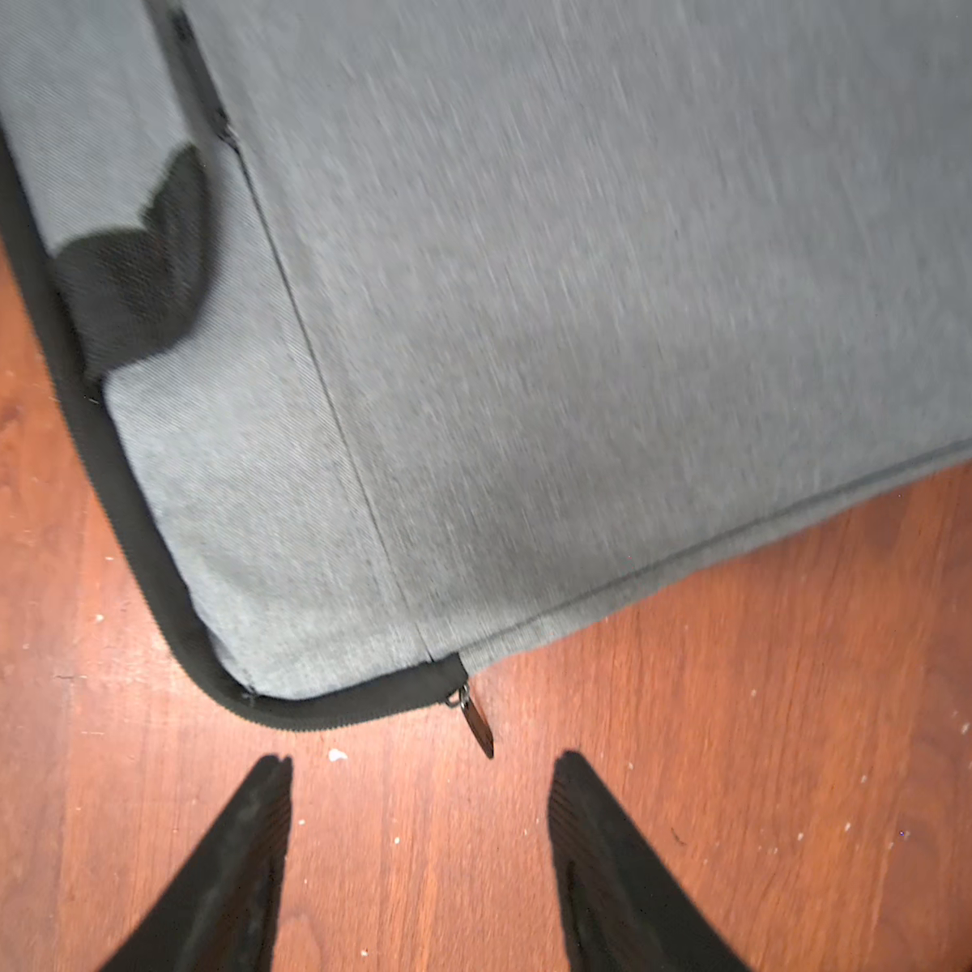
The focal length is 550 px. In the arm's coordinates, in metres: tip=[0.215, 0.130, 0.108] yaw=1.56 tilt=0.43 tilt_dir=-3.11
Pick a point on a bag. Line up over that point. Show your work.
Bag: pixel (507, 301)
Where the gripper would land: (443, 654)
Error right in the picture ~ 0.017 m
Error up in the picture ~ 0.096 m
Picture right, in the arm's axes = (cos(yaw), sin(yaw)) = (cos(1.56), sin(1.56)) = (0.011, 1.000)
Picture up, in the arm's axes = (-sin(yaw), cos(yaw)) = (-1.000, 0.011)
Move = error right * picture right + error up * picture up = 0.017 * (0.011, 1.000) + 0.096 * (-1.000, 0.011) = (-0.096, 0.018) m
Goal = tip + move = (0.215, 0.130) + (-0.096, 0.018) = (0.119, 0.148) m
Distance to move = sqrt((-0.096)**2 + 0.018**2) = 0.098 m
Lined up to begin with (within 0.02 m)? 0.098 >= 0.02, so no
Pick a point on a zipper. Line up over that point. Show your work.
Zipper: pixel (485, 731)
Where the gripper would land: (443, 654)
Error right in the picture ~ 0.014 m
Error up in the picture ~ -0.034 m
Picture right, in the arm's axes = (cos(yaw), sin(yaw)) = (cos(1.56), sin(1.56)) = (0.011, 1.000)
Picture up, in the arm's axes = (-sin(yaw), cos(yaw)) = (-1.000, 0.011)
Move = error right * picture right + error up * picture up = 0.014 * (0.011, 1.000) + (-0.034) * (-1.000, 0.011) = (0.034, 0.014) m
Goal = tip + move = (0.215, 0.130) + (0.034, 0.014) = (0.249, 0.144) m
Distance to move = sqrt(0.034**2 + 0.014**2) = 0.037 m
Lined up to begin with (within 0.02 m)? 0.037 >= 0.02, so no
